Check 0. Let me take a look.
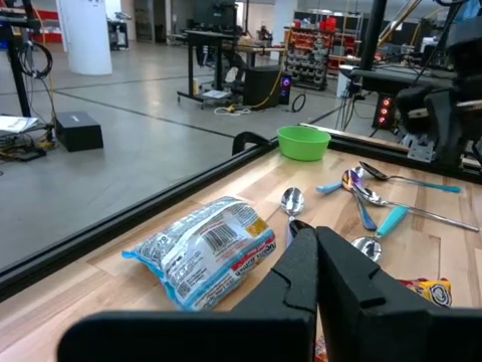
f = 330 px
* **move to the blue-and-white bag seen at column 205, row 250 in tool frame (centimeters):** left by 8.3 / down by 10.6 / forward by 16.5
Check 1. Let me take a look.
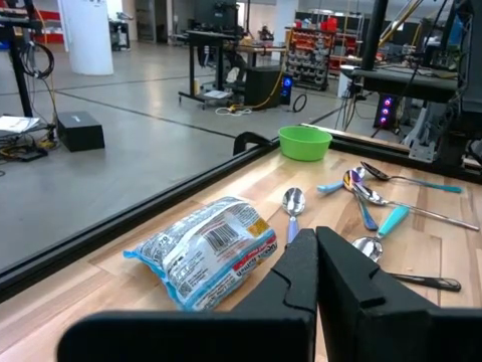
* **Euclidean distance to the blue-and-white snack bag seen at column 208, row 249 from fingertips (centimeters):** 21.3
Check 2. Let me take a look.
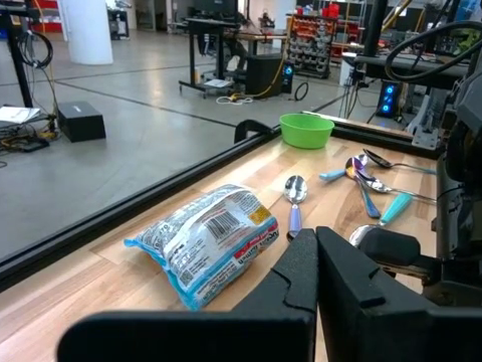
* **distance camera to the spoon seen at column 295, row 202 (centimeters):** 47.8
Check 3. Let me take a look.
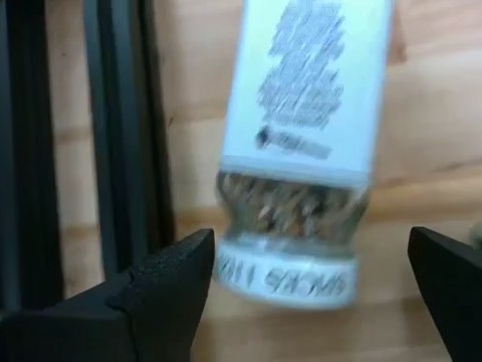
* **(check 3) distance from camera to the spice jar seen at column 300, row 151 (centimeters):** 7.9
